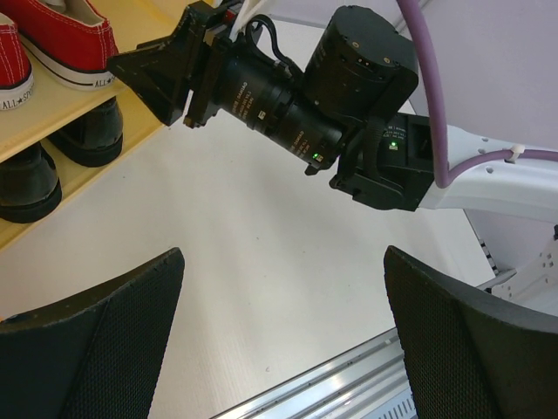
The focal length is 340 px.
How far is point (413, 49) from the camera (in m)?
0.22
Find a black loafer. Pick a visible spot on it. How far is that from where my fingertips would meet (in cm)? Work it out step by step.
Where the fingertips would meet: at (279, 253), depth ~ 14.9 cm
Black loafer: at (90, 140), depth ~ 41.4 cm
Ahead = object depth - fingertip depth = 41.4 - 14.9 = 26.5 cm
Right of the fingertips ~ -23.5 cm
Down from the fingertips ~ -10.5 cm
Straight-line distance = sqrt(ahead**2 + right**2 + down**2) = sqrt(26.5**2 + (-23.5)**2 + (-10.5)**2) = 36.9 cm
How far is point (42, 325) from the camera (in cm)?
7.4
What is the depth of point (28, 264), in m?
0.39
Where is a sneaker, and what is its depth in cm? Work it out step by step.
Position in the image: (16, 72)
Edges: (17, 27), (17, 106)
Size in the image = 106 - 27 = 79 px
Physical size ~ 6.3 cm
Depth = focal length * physical size / size in the image = 340 * 6.3 / 79 = 27.1 cm
